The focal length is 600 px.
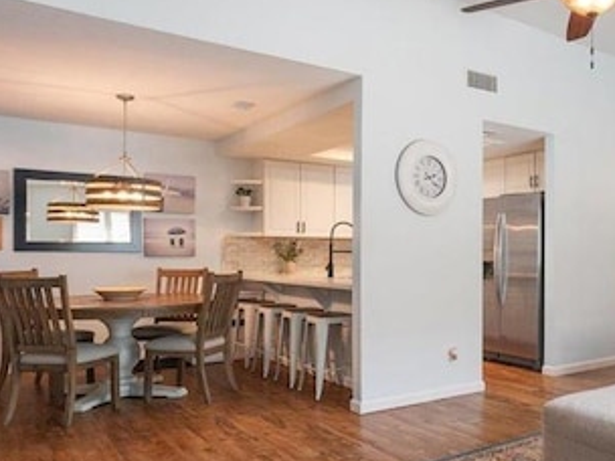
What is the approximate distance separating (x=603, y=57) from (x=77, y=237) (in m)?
5.23

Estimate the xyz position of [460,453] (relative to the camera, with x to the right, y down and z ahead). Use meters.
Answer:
(0.81, 1.20, 3.07)

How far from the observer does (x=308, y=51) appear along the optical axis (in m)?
3.90

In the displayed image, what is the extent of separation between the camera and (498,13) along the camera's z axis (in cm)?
461

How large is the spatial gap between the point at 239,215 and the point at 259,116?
5.54 ft

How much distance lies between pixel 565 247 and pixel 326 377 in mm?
2379

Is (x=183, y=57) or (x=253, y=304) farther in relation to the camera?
(x=253, y=304)

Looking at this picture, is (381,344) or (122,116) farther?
(122,116)

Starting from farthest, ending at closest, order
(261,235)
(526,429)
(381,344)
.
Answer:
(261,235) → (381,344) → (526,429)

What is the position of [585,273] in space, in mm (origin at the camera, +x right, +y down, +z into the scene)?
(2551, 397, 5135)

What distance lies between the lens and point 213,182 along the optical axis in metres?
6.83

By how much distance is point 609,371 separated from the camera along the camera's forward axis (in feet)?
16.4

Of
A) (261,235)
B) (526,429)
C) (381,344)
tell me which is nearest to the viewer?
(526,429)

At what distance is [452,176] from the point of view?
14.5 feet

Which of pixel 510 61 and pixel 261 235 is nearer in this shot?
pixel 510 61

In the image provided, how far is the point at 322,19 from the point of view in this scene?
13.0ft

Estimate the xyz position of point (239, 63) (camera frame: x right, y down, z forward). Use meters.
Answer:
(-0.39, -1.04, 4.00)

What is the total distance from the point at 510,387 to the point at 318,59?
9.44 ft

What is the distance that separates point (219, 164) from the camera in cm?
687

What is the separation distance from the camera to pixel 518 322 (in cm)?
541

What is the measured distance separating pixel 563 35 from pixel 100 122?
14.0 ft

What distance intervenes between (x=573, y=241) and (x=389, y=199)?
2037 mm

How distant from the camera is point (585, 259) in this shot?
5130mm
